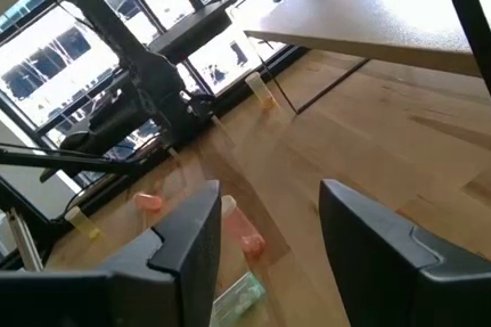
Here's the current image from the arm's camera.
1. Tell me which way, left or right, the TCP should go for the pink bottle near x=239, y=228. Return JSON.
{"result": "left"}
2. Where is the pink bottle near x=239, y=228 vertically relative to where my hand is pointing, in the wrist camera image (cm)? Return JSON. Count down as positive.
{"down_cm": 18.7}
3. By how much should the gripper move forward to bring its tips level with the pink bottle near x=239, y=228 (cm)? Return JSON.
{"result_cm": 25.0}
